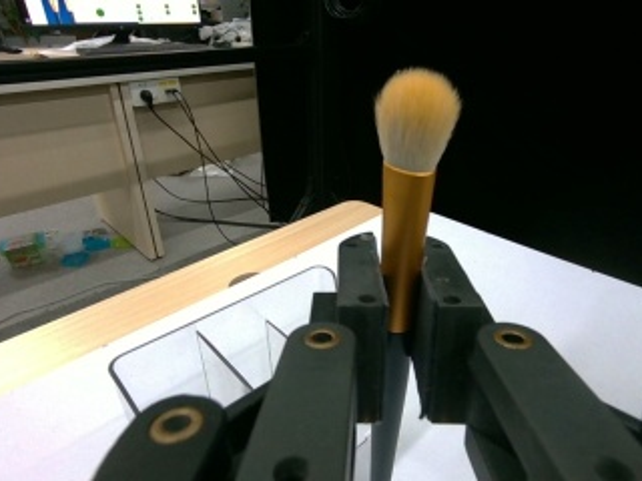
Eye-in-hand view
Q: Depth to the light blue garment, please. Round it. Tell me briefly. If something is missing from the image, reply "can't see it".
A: can't see it
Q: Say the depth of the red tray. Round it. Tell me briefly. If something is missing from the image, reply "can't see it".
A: can't see it
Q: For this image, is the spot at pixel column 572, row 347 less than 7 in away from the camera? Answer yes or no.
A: no
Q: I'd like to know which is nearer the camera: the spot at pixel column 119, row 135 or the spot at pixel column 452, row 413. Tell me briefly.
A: The spot at pixel column 452, row 413.
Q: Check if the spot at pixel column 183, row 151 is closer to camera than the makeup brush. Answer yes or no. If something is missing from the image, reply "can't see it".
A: no
